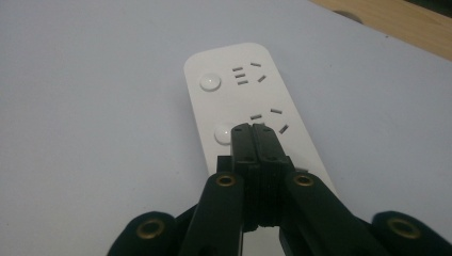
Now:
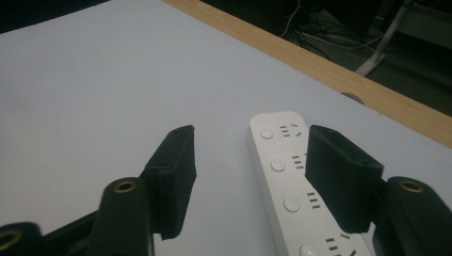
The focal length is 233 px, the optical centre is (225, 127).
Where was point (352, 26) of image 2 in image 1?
out of view
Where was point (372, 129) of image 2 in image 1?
[376, 60]
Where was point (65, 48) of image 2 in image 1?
out of view
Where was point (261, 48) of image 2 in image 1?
out of view
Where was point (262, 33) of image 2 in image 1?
out of view
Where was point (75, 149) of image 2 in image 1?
out of view
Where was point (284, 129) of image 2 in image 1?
[238, 73]
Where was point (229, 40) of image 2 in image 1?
out of view
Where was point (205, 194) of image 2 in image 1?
[123, 187]
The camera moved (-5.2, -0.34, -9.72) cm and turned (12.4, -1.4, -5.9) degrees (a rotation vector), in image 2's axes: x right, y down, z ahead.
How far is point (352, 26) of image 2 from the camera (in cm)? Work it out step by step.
Same point in image 1: out of view, so can't triangulate
Estimated depth ≈ 171.7 cm
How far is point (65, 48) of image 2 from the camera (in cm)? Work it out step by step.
Same point in image 1: out of view, so can't triangulate
Estimated depth ≈ 41.4 cm
